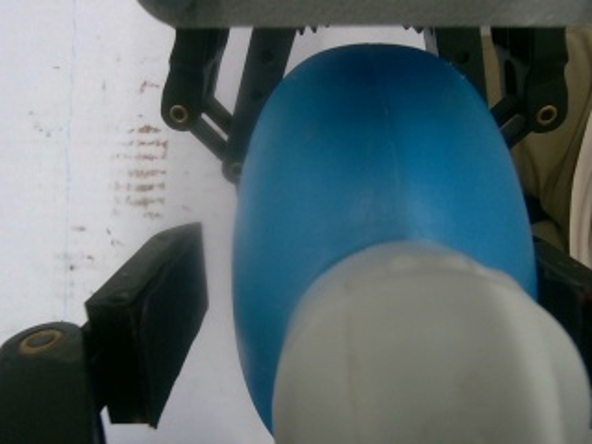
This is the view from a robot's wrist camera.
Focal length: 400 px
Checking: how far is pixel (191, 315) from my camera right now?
Roughly 11.3 cm.
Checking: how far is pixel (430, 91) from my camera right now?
Roughly 7.3 cm.
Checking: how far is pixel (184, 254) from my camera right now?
Roughly 10.8 cm.
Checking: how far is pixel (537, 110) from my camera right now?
Roughly 8.6 cm.
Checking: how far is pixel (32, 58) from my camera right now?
Roughly 31.3 cm.
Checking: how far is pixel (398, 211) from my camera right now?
Roughly 5.5 cm.
